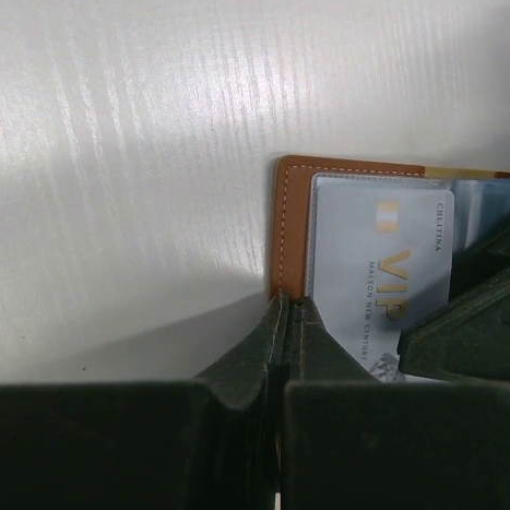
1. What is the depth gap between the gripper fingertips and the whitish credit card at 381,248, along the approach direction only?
Ignoring sideways offset, the whitish credit card at 381,248 is ahead of the fingertips along the gripper's axis by 20 millimetres.
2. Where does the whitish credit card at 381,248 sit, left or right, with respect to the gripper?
From the hand's current position, the whitish credit card at 381,248 is to the right.
